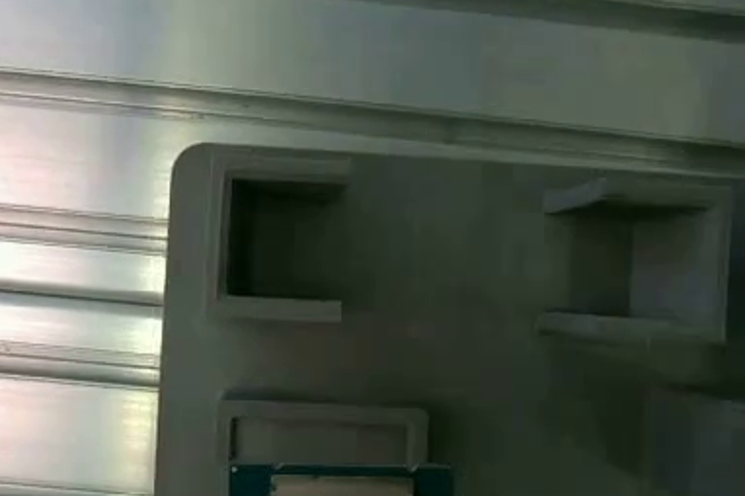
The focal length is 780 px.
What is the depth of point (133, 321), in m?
0.225
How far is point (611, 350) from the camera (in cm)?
22.3
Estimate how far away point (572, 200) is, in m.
0.201
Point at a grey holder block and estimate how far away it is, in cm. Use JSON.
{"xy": [638, 245], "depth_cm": 21.6}
